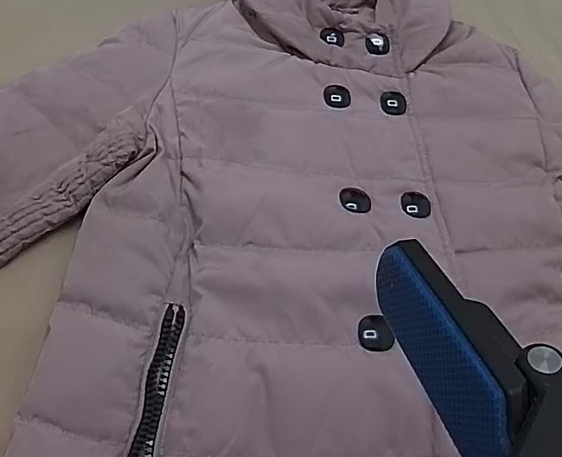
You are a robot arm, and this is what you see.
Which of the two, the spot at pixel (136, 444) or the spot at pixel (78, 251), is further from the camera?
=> spot at pixel (78, 251)
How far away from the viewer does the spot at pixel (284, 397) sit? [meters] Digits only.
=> 0.300
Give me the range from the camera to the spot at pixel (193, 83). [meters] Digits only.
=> 0.440
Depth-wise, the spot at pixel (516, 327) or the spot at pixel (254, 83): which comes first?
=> spot at pixel (516, 327)
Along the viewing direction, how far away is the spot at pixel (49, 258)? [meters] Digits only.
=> 0.341
